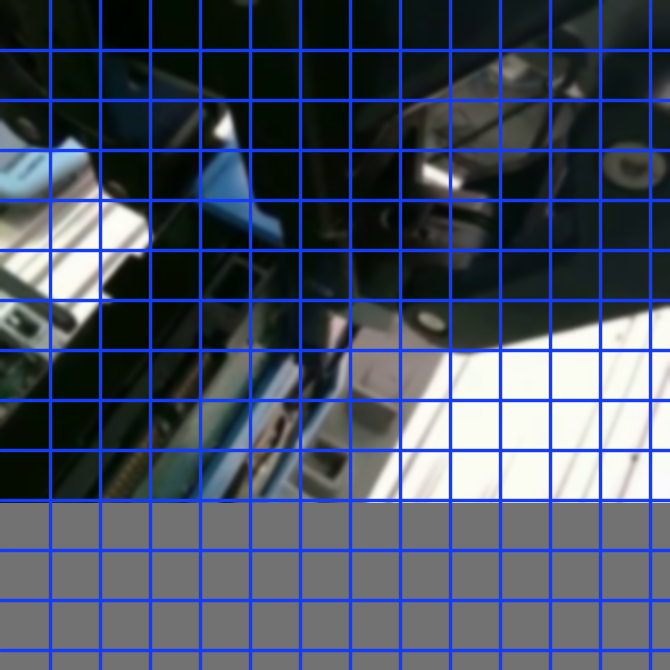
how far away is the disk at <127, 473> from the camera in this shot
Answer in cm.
11.1
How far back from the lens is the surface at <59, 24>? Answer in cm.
8.2
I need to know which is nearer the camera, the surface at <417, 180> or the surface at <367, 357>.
surface at <417, 180>
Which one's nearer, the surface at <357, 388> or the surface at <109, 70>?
surface at <109, 70>
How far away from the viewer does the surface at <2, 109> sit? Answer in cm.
11.5
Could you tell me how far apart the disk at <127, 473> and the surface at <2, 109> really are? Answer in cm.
6.8
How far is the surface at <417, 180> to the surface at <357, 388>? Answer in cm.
37.6
